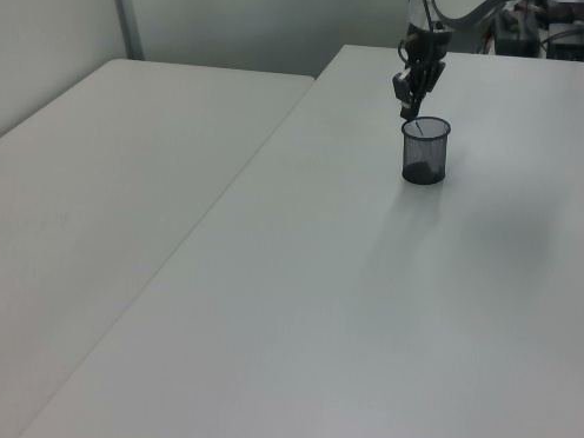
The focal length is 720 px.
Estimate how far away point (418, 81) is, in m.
1.263
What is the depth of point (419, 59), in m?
1.223
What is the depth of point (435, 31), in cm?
118.2
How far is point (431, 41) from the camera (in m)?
1.201
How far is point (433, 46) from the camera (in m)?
1.207
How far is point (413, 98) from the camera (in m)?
1.284
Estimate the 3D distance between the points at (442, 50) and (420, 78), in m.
0.063
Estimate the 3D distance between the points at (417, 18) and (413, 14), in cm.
1.0
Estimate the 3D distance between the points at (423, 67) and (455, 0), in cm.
22.8
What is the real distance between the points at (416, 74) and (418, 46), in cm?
5.3
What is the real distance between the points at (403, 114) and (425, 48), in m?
0.143
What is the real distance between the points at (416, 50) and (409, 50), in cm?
1.5
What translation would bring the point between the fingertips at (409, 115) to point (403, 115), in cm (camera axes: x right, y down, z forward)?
-1.3, 0.3, -1.7
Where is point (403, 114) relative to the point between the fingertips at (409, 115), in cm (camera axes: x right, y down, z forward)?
-1.4, 0.1, -1.9
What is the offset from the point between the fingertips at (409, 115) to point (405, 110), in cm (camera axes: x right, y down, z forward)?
-1.1, -0.6, -2.8
